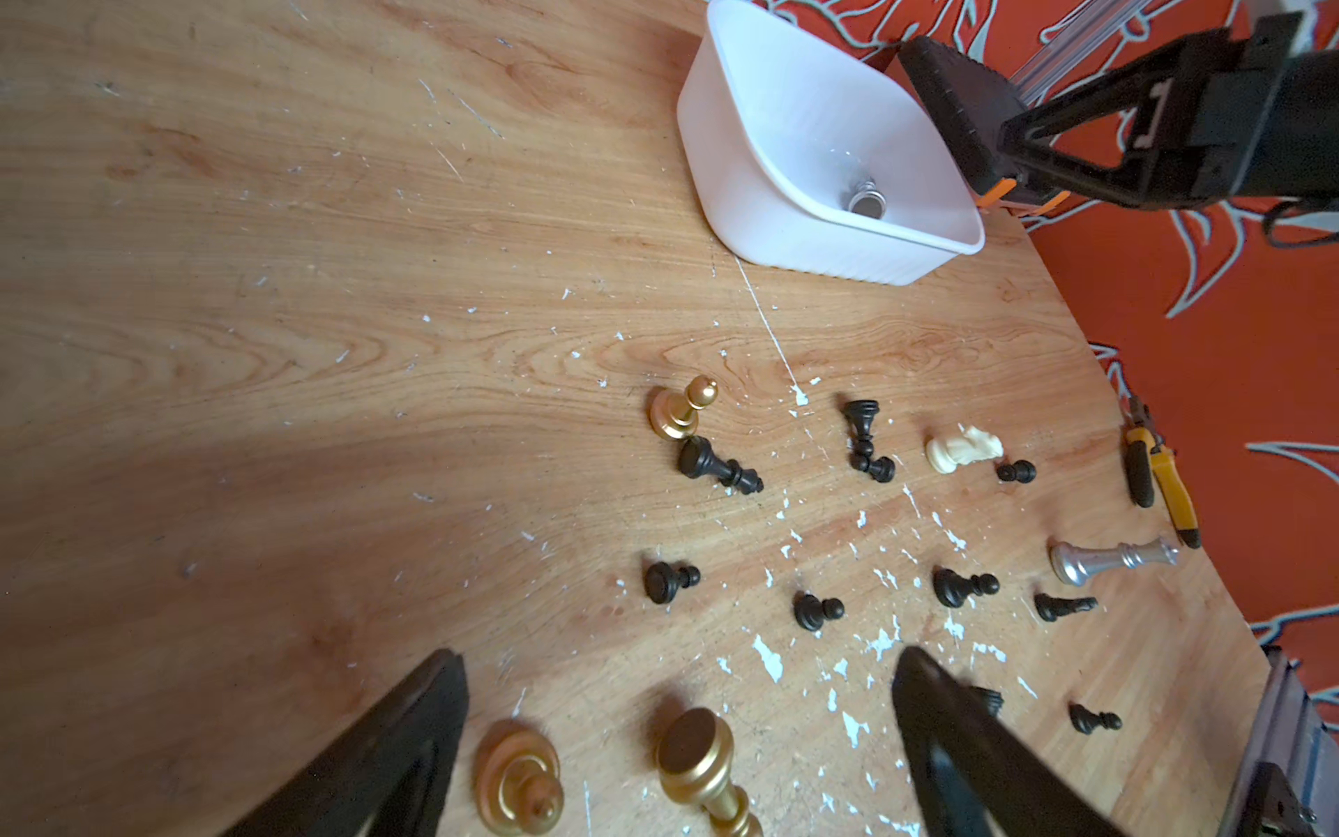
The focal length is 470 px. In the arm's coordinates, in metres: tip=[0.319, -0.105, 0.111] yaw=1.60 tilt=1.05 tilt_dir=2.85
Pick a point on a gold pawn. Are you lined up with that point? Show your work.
Gold pawn: pixel (517, 778)
Going straight down, the gripper lands at: (550, 673)
Offset right in the image ≈ -0.011 m
Offset up in the image ≈ -0.027 m
Image right, in the arm's axes = (cos(yaw), sin(yaw)) = (cos(1.60), sin(1.60)) = (-0.029, 1.000)
Image up, in the arm's axes = (-sin(yaw), cos(yaw)) = (-1.000, -0.029)
Move = offset right × image right + offset up × image up = -0.011 × (-0.029, 1.000) + (-0.027) × (-1.000, -0.029) = (0.027, -0.010) m
Target = tip + move = (0.319, -0.105) + (0.027, -0.010) = (0.346, -0.115) m
Length of the move = √(0.027² + (-0.010)²) = 0.029 m
Lined up (within 0.02 m)? 0.029 ≥ 0.02, so no
